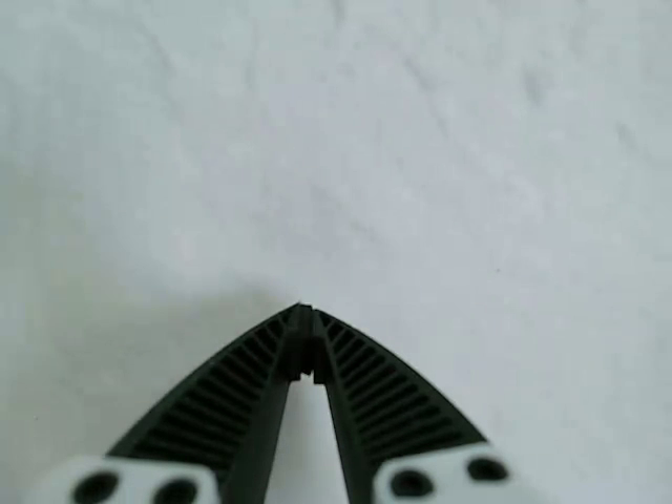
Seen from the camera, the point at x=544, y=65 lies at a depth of 146 millimetres.
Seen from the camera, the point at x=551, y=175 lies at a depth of 142 millimetres.
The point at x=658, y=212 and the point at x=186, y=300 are 141 millimetres apart.
